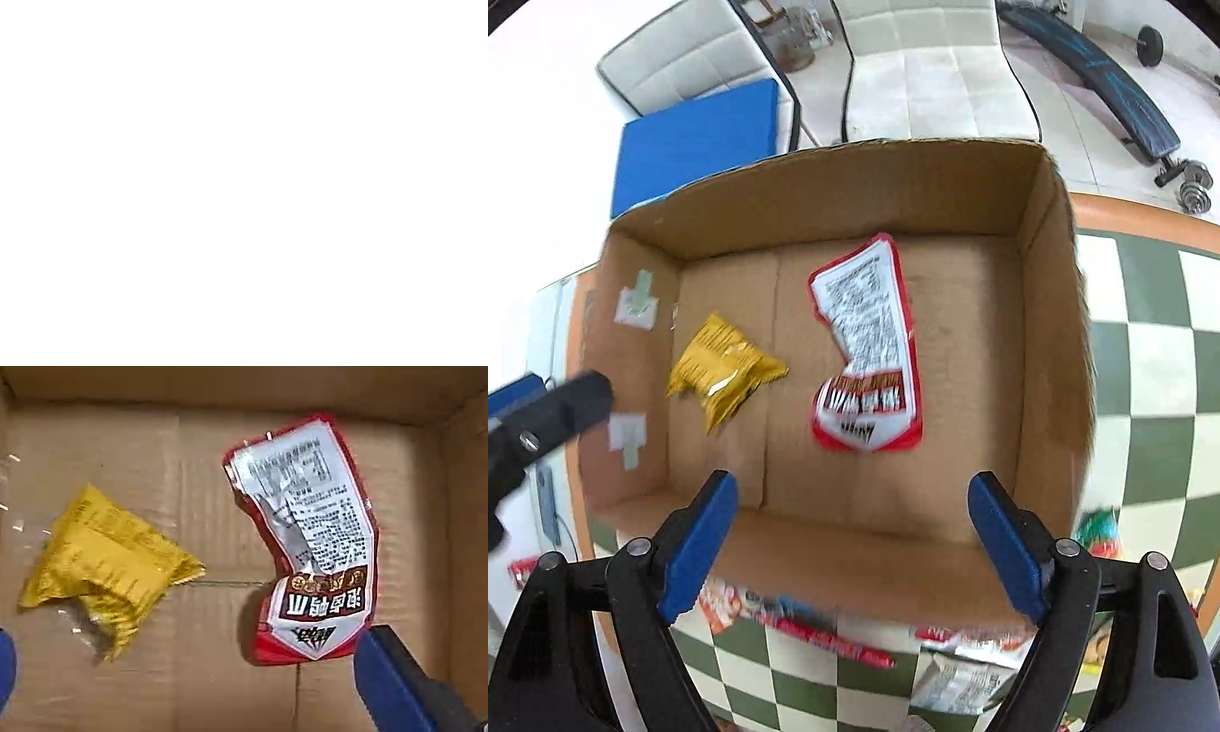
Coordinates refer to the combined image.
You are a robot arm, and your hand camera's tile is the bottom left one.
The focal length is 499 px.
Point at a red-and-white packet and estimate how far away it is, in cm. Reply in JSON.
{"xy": [313, 535], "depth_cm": 29.2}
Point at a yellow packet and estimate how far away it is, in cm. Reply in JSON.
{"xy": [111, 572], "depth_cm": 26.8}
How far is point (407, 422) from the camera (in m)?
0.338
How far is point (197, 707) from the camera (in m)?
0.288
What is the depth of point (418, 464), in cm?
33.5
